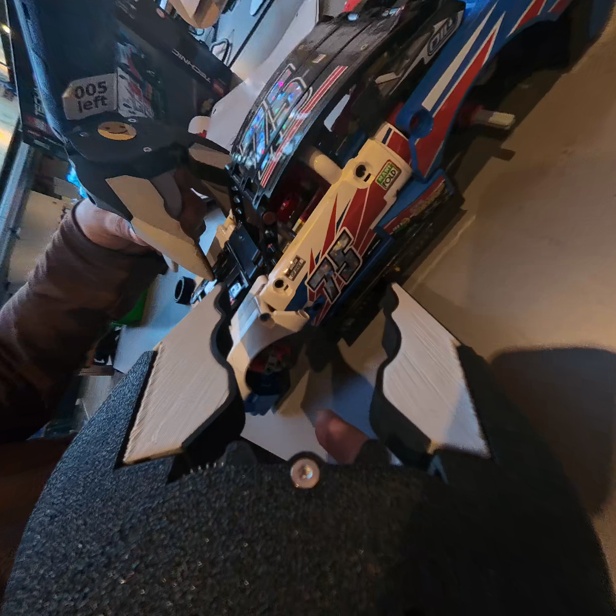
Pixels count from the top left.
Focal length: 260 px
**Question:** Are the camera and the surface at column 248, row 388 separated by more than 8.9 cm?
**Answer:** yep

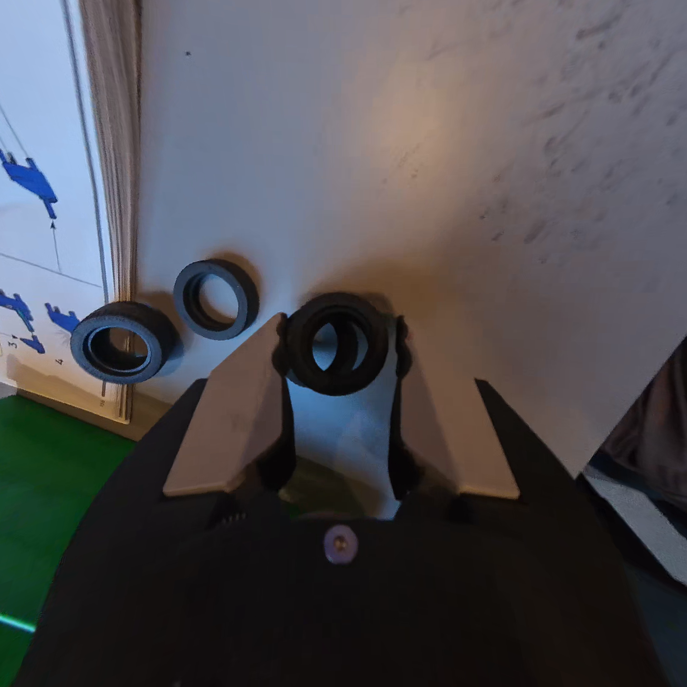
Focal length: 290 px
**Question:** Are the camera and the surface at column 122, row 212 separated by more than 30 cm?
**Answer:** nope

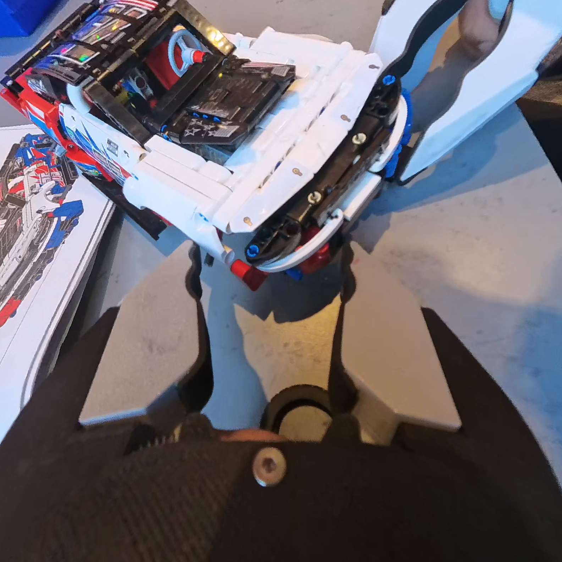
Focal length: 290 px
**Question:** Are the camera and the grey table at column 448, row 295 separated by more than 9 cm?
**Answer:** yep

